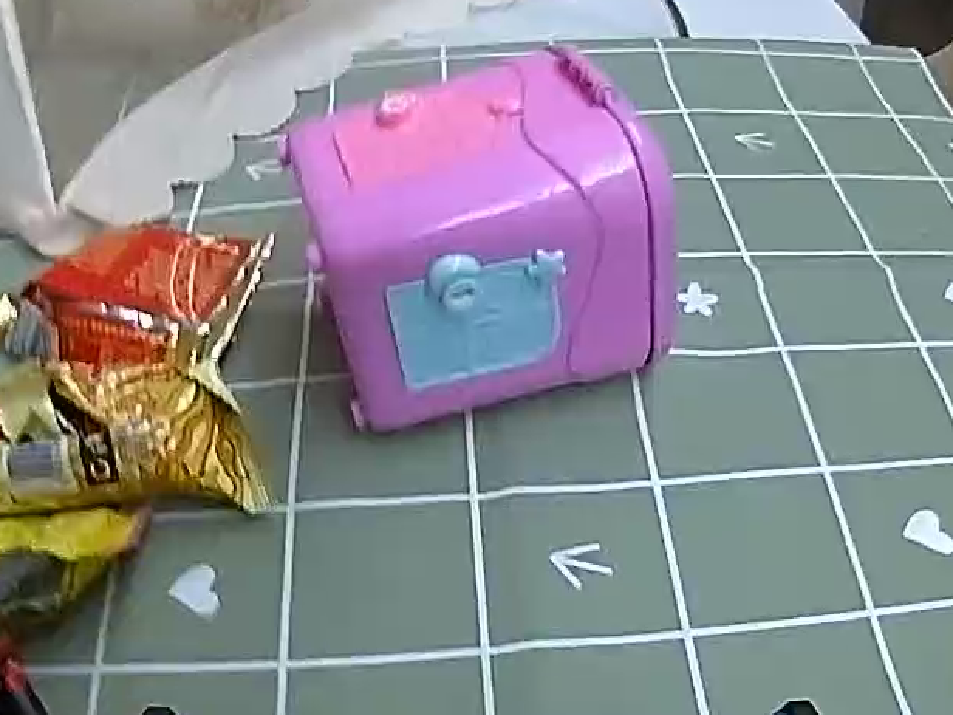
Operator: Would the right arm have the shorter reach to the worktop at (782, 551), if arms stood at the photo's left and right edges?
[A] yes
[B] no
Robot: [A]
Operator: With x increasing rightward, is the step dx from the image centre to the worktop at (782, 551) positive?
[A] yes
[B] no
Robot: [A]
